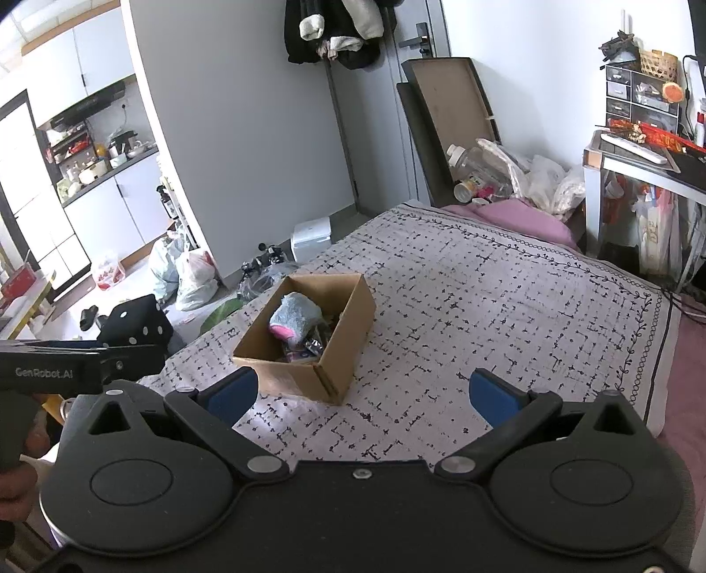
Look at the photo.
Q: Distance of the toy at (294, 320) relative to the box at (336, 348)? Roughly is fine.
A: 4 in
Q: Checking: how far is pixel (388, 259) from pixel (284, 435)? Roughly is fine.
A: 17 in
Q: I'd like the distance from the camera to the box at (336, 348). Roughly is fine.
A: 17 in
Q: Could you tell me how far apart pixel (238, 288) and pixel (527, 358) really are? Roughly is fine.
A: 58 in
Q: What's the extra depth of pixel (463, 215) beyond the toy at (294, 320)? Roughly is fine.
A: 13 in
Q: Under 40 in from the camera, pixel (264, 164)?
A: no
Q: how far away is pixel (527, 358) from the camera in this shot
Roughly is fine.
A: 17 in
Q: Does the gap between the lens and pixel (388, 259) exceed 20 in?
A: yes
